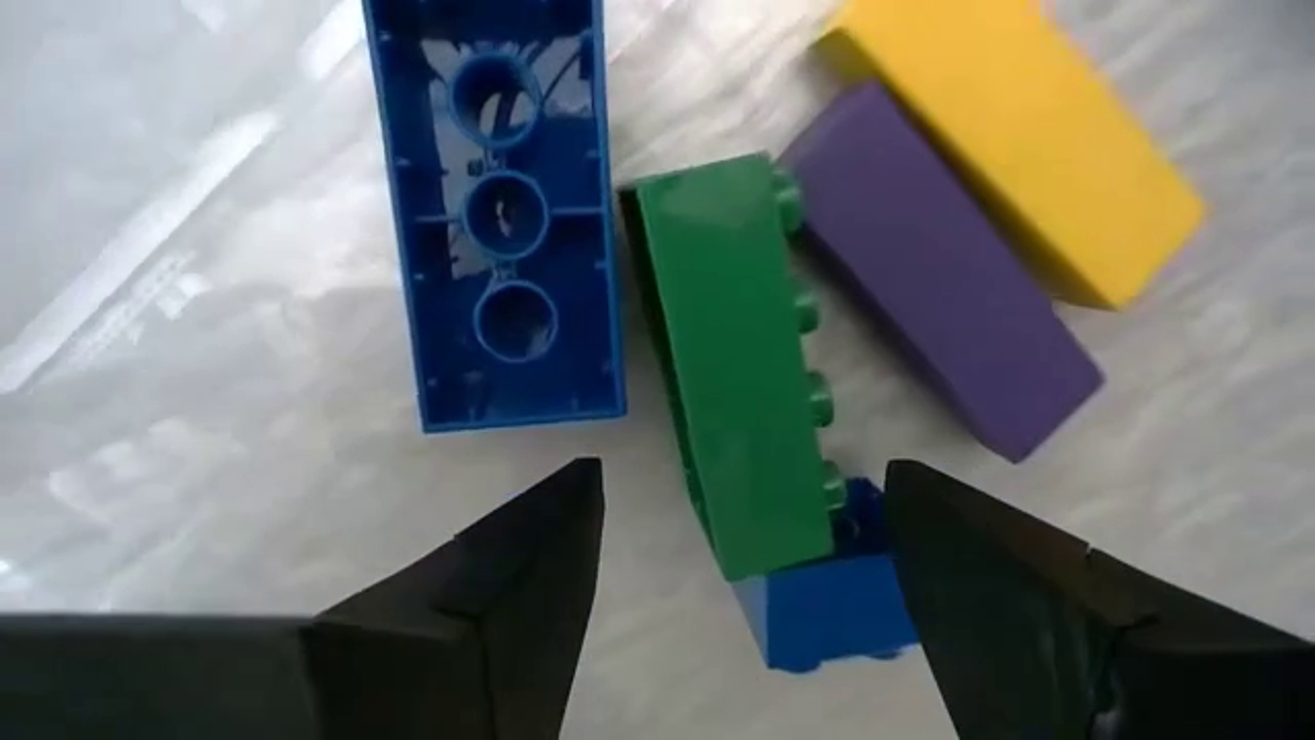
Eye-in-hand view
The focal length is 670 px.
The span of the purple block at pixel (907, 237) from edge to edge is 2.6 centimeters.
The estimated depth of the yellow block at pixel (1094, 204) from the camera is 11.8 centimeters.
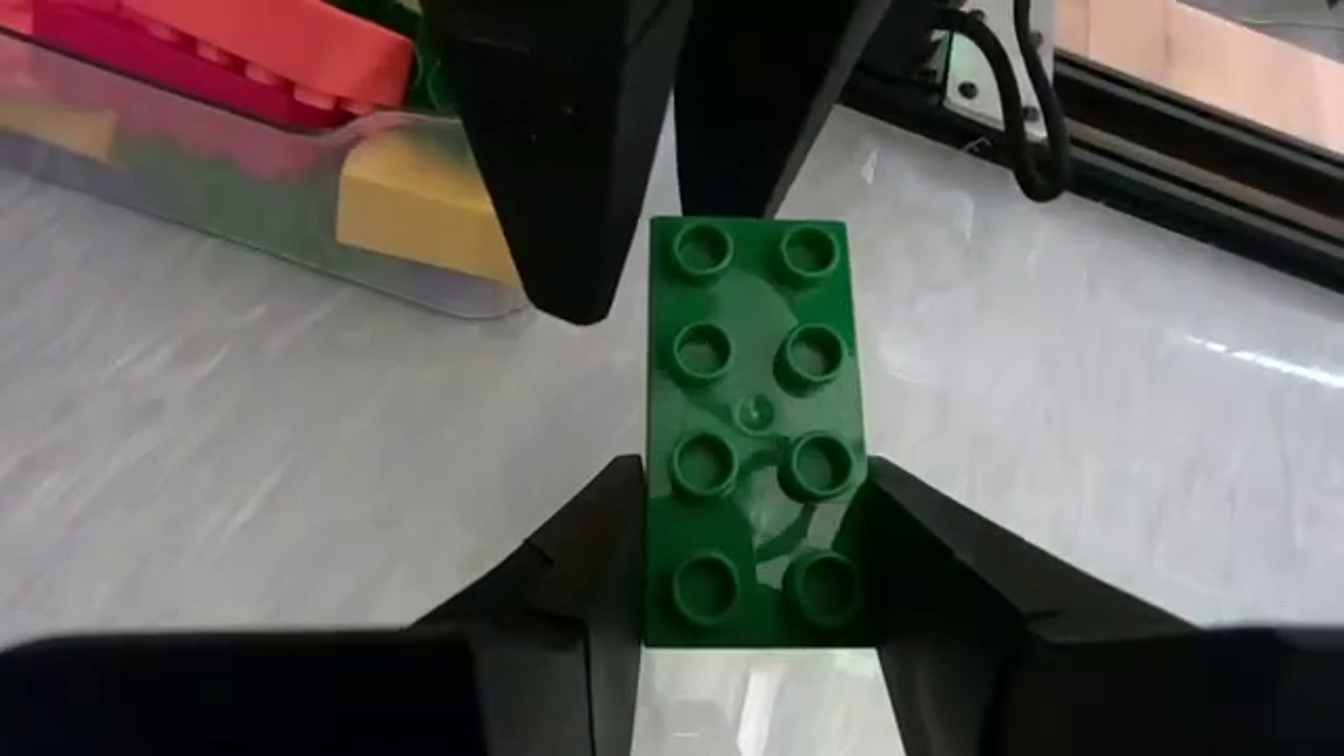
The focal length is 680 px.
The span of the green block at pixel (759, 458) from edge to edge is 3.0 centimeters.
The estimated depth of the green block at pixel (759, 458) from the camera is 9.4 centimeters.
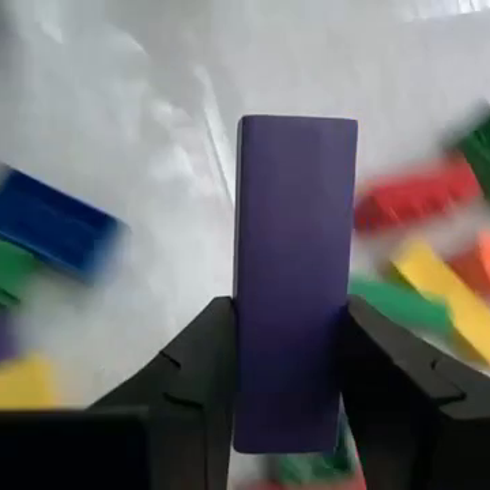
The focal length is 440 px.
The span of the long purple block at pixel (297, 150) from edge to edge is 2.4 centimeters.
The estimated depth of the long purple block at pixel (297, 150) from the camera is 9.3 centimeters.
